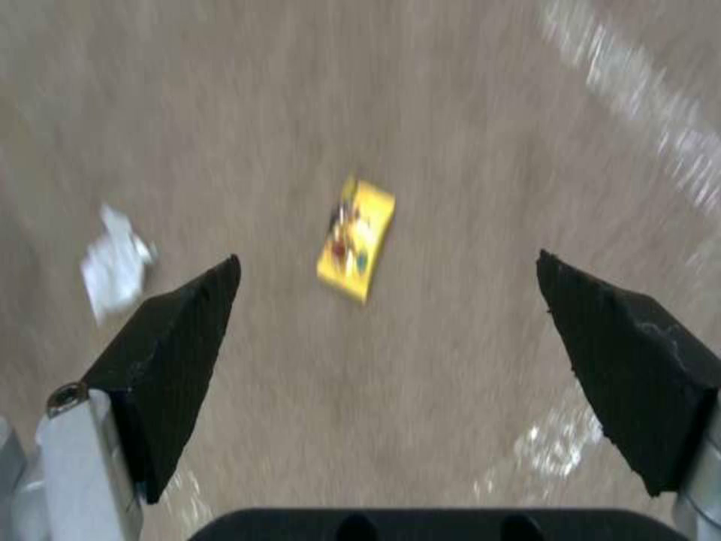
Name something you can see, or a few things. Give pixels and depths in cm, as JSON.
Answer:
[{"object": "tiny yellow wrapper", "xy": [356, 239], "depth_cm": 37.7}]

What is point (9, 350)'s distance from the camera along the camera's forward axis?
47.1cm

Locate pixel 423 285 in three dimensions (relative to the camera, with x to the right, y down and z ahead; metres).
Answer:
(0.061, 0.010, 0.363)

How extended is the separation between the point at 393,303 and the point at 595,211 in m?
0.198

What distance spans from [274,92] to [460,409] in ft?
1.063

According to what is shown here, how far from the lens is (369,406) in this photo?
361mm

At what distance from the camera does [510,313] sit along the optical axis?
343mm

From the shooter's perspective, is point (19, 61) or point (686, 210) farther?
point (19, 61)

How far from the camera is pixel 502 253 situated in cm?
34.9

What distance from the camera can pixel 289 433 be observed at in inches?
14.75

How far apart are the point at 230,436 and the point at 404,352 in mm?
198

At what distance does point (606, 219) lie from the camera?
1.095 feet

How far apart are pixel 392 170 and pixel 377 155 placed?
0.067ft

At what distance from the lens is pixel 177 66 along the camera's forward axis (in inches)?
17.56

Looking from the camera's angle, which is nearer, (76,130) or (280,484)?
(280,484)

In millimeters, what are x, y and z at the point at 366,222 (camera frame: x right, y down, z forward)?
(4, -38, 377)

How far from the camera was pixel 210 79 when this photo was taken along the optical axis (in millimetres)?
436
